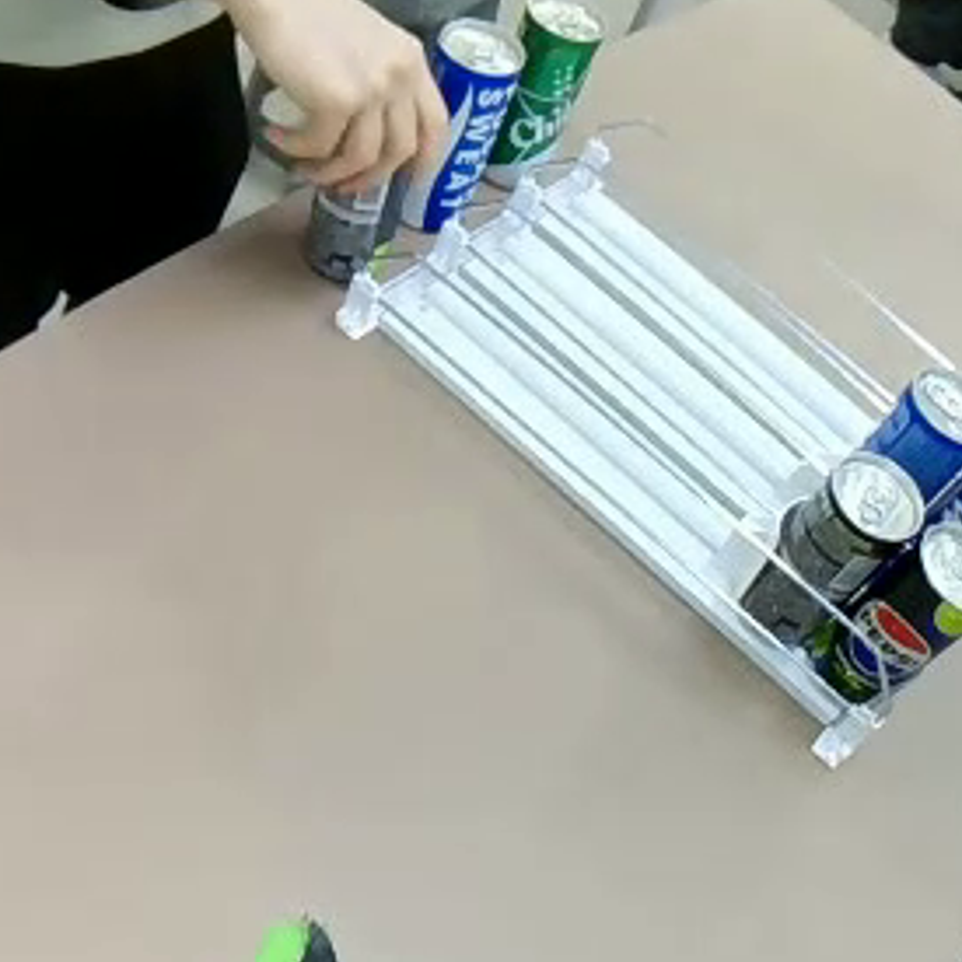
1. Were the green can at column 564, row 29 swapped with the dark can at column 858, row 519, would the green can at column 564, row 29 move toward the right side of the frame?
yes
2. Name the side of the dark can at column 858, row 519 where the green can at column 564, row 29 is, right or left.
left
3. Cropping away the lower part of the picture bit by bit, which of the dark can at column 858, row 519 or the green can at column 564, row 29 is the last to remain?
the green can
